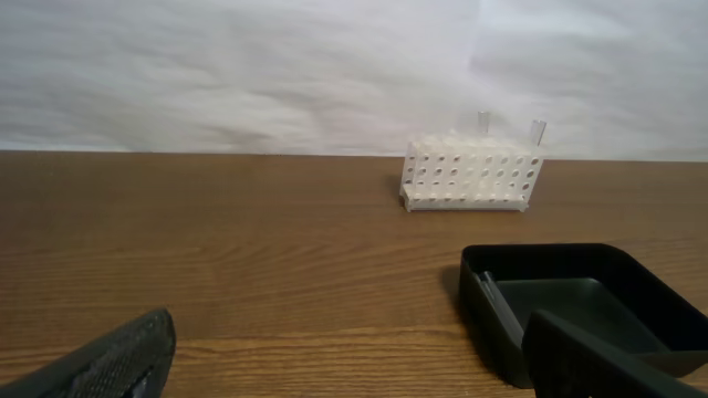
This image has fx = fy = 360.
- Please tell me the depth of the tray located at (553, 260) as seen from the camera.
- Approximately 14.7 inches
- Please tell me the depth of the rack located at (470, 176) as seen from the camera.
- Approximately 18.8 inches
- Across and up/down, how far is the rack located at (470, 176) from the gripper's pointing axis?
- 6.1 inches to the right; 4.3 inches down
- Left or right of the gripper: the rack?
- Right
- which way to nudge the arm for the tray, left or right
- Right
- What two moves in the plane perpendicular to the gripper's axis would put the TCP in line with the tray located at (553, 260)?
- 8.2 inches to the right; 5.8 inches down
